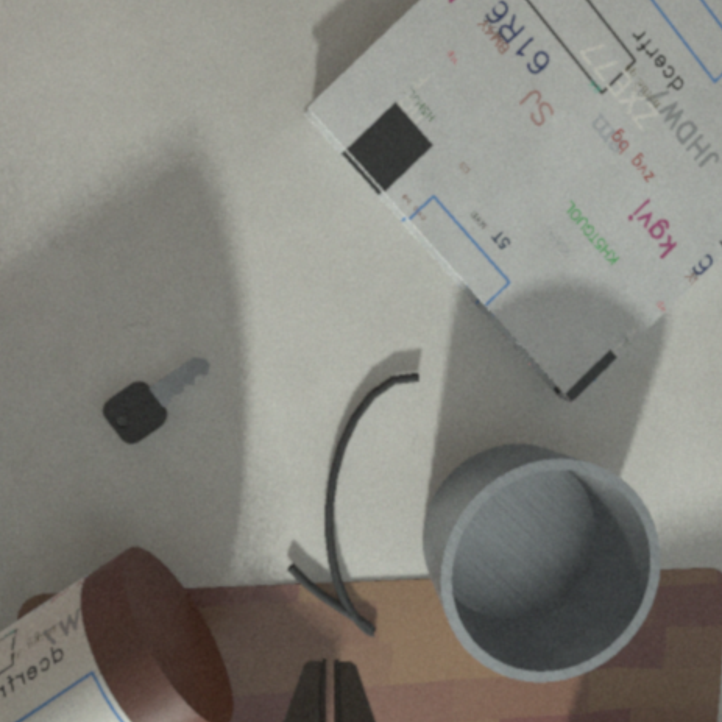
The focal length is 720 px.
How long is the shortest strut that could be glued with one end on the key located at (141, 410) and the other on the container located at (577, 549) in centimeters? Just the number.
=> 10
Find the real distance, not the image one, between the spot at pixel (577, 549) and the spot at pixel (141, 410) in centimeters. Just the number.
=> 18
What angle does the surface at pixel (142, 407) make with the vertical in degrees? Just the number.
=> 90
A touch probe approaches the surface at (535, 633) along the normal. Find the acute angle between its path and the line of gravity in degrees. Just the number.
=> 84
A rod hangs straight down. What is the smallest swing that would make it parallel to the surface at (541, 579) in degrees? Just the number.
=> 90
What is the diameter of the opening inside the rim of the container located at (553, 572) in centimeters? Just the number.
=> 7
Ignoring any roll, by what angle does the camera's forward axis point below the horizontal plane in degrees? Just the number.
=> 77
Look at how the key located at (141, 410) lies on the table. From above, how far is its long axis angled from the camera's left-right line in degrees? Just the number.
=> 34
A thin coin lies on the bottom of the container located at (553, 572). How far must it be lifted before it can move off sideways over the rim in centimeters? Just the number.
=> 3
